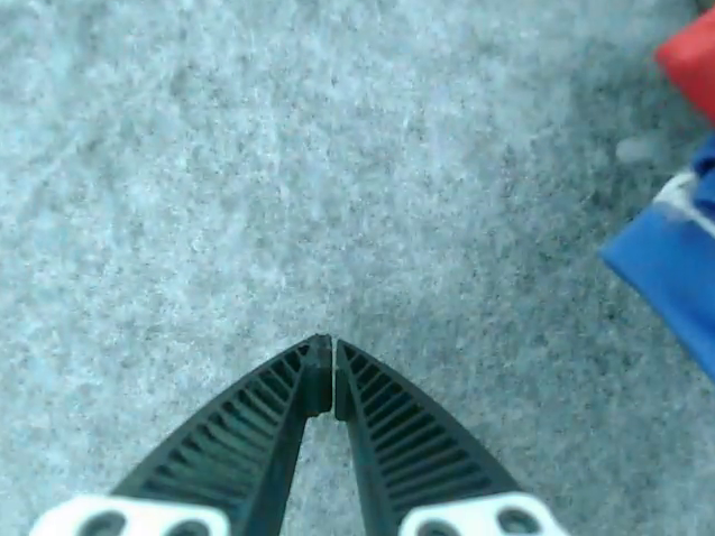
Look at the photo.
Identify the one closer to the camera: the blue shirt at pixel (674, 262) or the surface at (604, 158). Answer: The blue shirt at pixel (674, 262).
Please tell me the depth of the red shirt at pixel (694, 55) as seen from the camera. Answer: ~8.3 cm.
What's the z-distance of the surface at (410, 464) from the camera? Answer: ~8.8 cm.
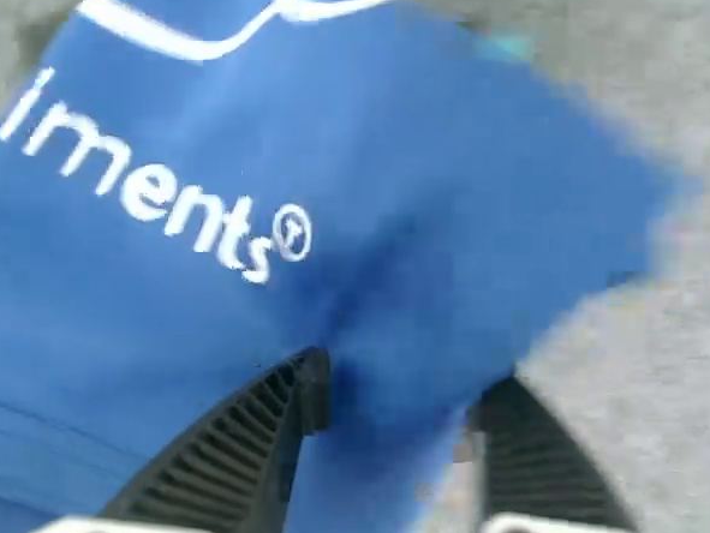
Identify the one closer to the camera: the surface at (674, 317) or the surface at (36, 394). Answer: The surface at (36, 394).
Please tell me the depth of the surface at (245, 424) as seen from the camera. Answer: ~10.3 cm.
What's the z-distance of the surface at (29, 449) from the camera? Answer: ~14.7 cm.
